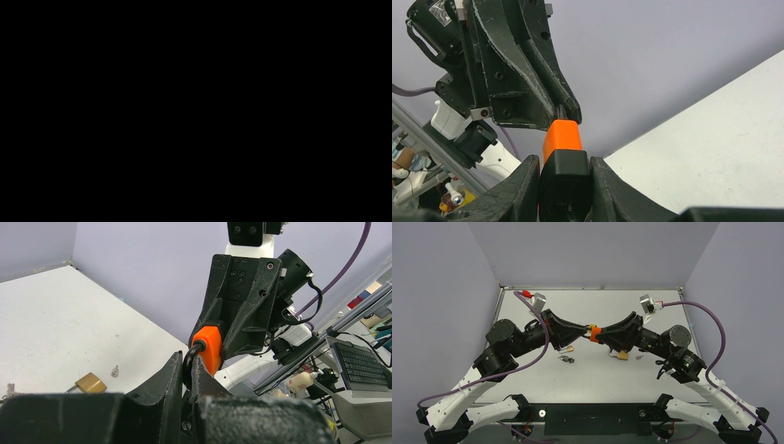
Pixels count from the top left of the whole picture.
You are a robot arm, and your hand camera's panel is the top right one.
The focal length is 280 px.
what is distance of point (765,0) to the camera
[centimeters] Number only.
80.8
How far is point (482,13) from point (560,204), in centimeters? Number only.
14.7
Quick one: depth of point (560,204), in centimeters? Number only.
12.1
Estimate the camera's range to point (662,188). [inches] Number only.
26.1
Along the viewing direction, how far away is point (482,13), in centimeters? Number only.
19.6
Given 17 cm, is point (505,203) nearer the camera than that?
Yep
